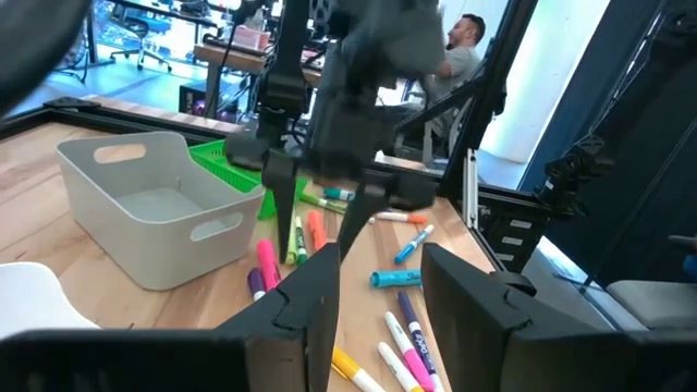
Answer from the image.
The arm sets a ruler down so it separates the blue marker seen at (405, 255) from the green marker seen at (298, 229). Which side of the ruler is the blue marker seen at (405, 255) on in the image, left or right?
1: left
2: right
2
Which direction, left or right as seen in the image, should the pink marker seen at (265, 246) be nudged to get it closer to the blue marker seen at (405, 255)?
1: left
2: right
2
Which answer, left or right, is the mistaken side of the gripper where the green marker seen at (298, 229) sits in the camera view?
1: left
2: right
2
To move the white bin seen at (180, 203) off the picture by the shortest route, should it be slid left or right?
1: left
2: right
1
